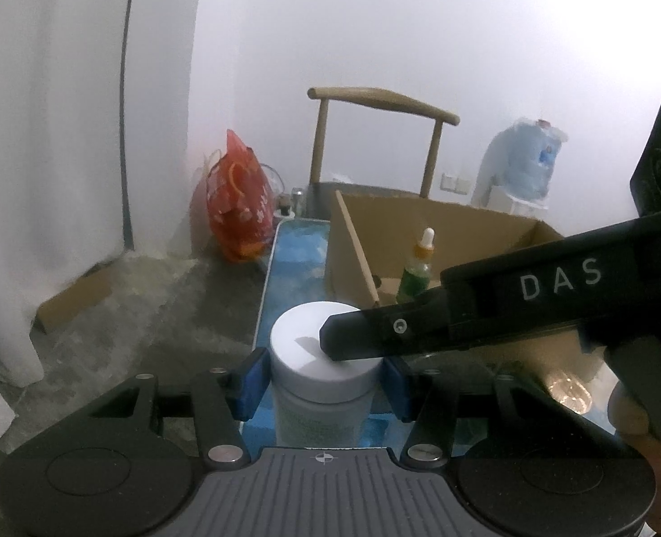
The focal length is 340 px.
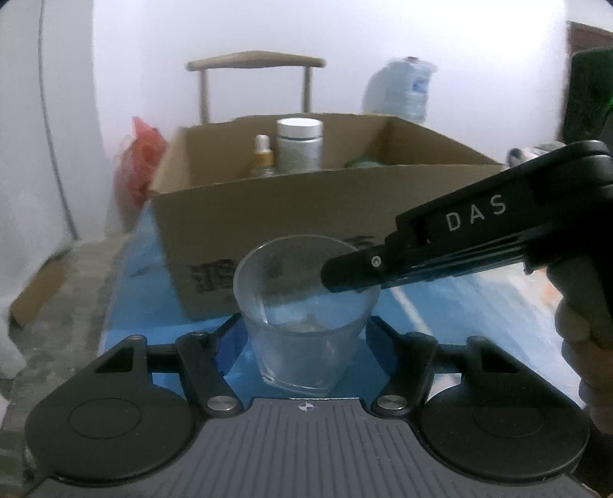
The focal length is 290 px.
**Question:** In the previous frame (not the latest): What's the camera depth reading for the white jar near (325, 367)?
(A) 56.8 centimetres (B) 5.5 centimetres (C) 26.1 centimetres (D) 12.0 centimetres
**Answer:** D

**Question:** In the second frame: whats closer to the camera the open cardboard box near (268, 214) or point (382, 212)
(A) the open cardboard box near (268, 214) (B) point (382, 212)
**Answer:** A

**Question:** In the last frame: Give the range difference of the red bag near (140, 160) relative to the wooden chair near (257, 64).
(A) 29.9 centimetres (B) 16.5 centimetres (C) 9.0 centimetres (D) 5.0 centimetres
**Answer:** B

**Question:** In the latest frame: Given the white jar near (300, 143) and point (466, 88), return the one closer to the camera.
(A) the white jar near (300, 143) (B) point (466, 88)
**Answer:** A

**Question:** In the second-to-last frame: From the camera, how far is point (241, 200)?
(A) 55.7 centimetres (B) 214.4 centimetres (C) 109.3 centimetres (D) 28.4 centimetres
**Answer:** C

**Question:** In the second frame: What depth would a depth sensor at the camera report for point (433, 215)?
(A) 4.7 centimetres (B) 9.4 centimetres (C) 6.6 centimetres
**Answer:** B

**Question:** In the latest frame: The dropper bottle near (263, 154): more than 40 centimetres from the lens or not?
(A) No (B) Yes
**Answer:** A

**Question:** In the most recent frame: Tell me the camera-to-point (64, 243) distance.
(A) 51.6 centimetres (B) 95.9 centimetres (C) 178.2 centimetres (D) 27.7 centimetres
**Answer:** B

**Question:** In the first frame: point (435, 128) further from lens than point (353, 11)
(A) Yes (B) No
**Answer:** B

